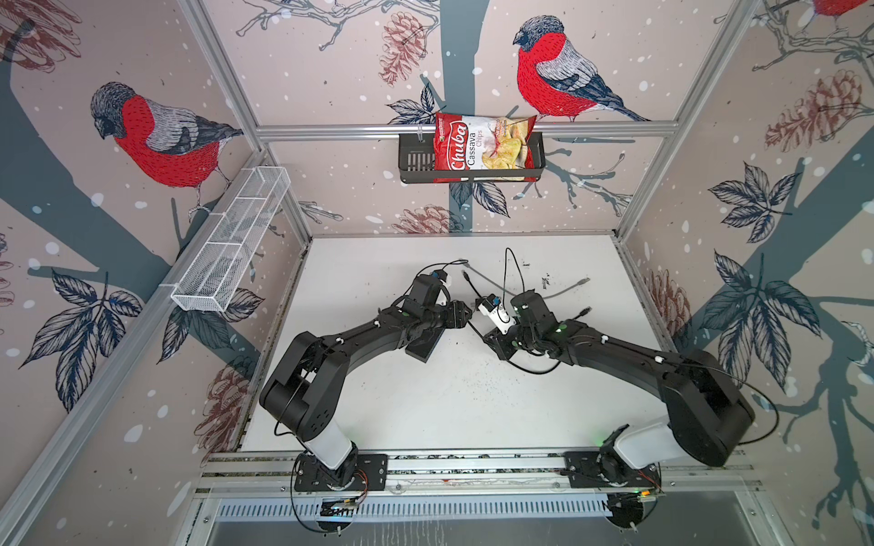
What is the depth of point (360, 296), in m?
1.070
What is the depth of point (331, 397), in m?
0.472
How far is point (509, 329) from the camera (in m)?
0.777
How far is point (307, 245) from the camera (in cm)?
129.3
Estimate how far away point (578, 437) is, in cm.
80.7
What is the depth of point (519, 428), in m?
0.807
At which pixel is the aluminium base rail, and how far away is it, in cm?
(525, 472), 75.4 cm
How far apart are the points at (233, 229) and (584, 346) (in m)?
0.842
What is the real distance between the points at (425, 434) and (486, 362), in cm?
24.3
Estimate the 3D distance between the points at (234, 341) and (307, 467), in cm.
37.5
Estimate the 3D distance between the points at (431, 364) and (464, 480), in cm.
28.5
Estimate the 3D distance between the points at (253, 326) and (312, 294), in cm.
18.8
